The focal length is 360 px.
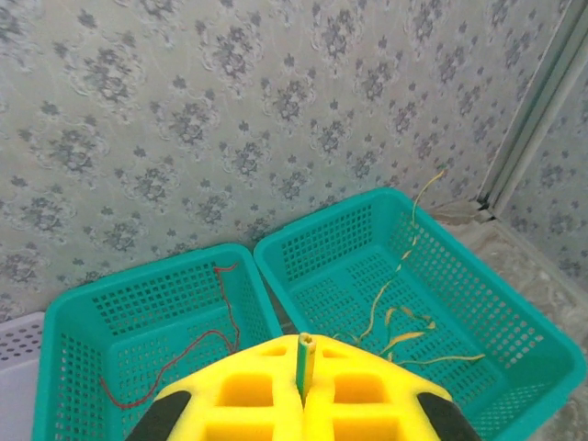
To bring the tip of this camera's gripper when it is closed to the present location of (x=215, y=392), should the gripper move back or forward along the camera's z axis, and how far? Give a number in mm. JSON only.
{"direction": "back", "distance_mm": 28}

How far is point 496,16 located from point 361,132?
0.720 ft

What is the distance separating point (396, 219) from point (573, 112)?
0.318m

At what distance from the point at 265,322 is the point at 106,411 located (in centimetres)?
23.3

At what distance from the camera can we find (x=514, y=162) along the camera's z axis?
655mm

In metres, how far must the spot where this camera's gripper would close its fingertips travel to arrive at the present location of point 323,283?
0.496

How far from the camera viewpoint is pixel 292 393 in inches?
2.50

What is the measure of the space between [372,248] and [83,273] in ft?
1.440

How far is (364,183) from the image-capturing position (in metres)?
0.567

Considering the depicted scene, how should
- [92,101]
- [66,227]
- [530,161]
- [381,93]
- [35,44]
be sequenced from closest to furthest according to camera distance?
[35,44] → [92,101] → [66,227] → [381,93] → [530,161]

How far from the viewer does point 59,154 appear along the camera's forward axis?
349 millimetres

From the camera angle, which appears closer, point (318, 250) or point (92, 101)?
point (92, 101)

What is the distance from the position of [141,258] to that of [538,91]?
652 mm

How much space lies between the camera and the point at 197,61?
13.51 inches

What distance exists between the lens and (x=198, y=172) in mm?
429

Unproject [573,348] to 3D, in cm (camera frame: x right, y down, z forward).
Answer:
(31.0, 14.3, 40.1)

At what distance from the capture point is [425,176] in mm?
623

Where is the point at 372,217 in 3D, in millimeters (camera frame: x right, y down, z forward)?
(122, -6, 595)

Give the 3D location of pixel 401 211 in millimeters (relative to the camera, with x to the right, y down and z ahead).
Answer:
(164, -15, 571)

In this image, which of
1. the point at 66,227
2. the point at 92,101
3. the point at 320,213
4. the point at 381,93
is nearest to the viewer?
the point at 92,101

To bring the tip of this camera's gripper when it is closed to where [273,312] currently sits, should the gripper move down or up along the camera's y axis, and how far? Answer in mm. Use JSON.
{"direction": "down", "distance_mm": 76}

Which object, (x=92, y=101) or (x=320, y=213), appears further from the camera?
(x=320, y=213)

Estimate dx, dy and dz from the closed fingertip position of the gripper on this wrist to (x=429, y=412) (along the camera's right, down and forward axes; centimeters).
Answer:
(2.0, -0.4, -3.5)

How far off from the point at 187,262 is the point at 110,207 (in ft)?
0.412

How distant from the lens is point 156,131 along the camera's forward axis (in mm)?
374

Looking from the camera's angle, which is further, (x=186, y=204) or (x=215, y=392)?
(x=186, y=204)

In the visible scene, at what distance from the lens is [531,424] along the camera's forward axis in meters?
0.350
